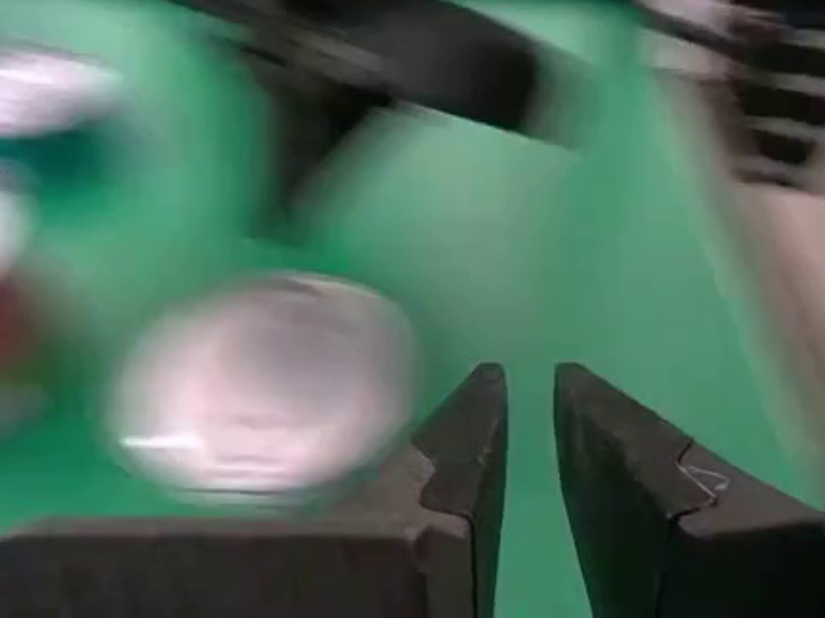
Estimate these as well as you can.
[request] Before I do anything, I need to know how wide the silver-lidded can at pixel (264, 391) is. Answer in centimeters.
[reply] 11.2 cm
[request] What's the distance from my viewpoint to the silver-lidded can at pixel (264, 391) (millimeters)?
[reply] 225 mm
